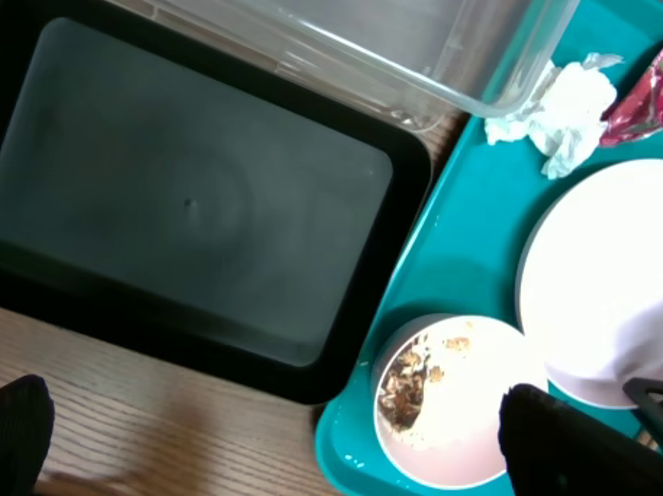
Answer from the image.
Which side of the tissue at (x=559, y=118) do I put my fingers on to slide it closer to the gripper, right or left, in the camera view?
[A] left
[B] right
[B]
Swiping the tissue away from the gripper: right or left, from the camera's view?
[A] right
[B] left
[A]
